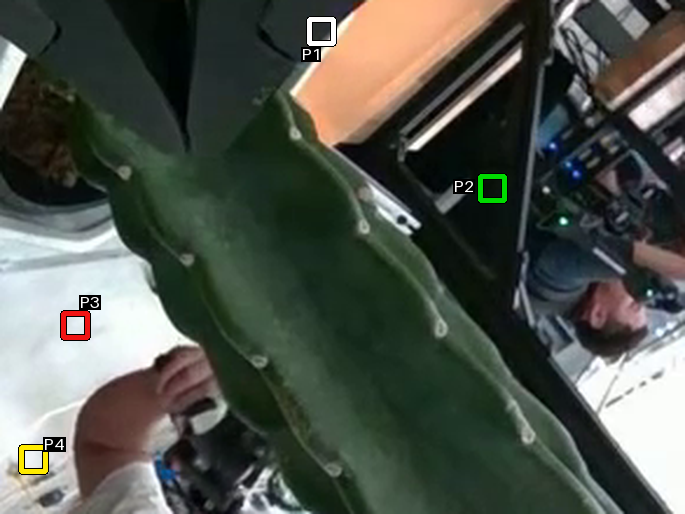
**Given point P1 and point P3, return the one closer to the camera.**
Point P1

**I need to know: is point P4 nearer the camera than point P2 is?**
No

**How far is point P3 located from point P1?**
Around 3.86 metres

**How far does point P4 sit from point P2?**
Around 4.57 metres

